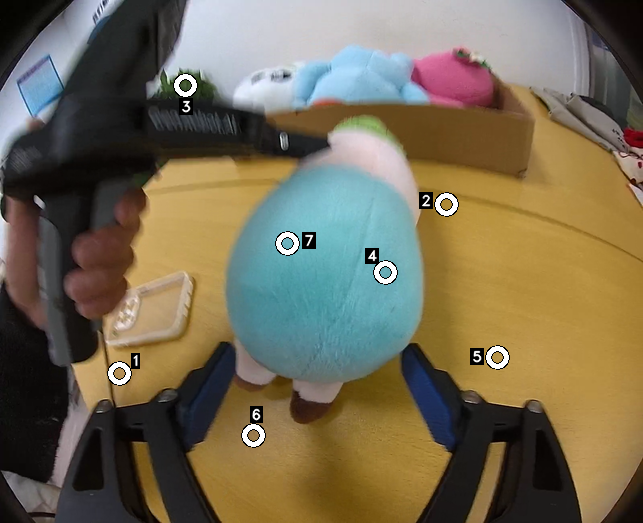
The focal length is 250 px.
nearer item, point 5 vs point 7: Point 7
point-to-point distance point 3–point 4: 1.324 m
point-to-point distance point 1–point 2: 0.399 m
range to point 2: 0.206 m
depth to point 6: 0.140 m
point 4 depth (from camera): 0.083 m
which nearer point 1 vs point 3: Point 1
